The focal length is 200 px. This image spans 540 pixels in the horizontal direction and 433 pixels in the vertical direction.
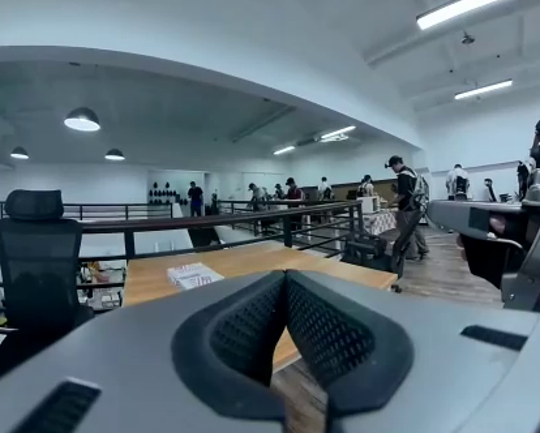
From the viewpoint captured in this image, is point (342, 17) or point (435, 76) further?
point (435, 76)

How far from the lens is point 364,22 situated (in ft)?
6.469

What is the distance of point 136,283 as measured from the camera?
2.685ft

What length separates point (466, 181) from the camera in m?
3.281

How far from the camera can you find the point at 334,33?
2251 millimetres

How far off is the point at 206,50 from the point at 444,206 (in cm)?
199.7

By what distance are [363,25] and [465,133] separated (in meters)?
4.220

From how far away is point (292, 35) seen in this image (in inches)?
71.70

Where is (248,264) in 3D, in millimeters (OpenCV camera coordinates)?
(-123, 273, 1144)

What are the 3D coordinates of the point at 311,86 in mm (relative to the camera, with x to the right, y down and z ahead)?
(487, -1555, 2013)

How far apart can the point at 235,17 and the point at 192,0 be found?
18.96 inches

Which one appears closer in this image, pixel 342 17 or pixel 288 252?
pixel 288 252

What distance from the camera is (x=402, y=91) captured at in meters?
3.733

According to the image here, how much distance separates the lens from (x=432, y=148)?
436.2 cm

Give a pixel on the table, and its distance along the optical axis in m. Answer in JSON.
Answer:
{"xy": [149, 274], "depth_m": 0.937}

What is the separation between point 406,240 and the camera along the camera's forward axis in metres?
1.618

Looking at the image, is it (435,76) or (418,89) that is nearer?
(435,76)

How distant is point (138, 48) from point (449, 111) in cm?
685.2
